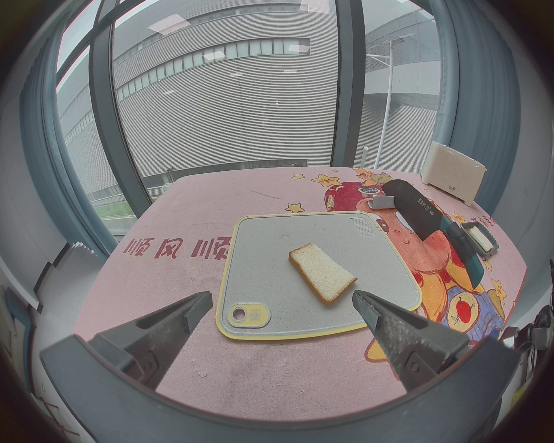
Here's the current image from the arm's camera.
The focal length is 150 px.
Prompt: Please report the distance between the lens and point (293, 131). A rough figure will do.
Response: Point (293, 131) sits about 72 cm away.

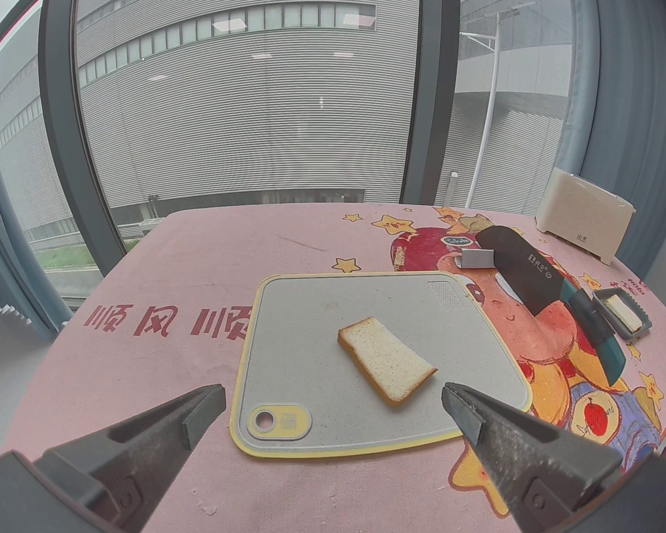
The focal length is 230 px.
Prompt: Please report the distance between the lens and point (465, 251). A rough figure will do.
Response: Point (465, 251) sits about 32 cm away.

